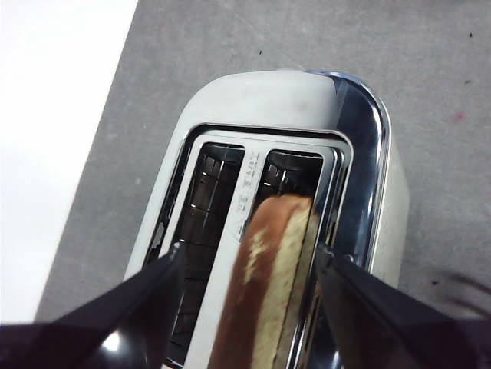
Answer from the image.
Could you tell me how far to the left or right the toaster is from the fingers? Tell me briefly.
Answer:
0.5 cm right, approximately.
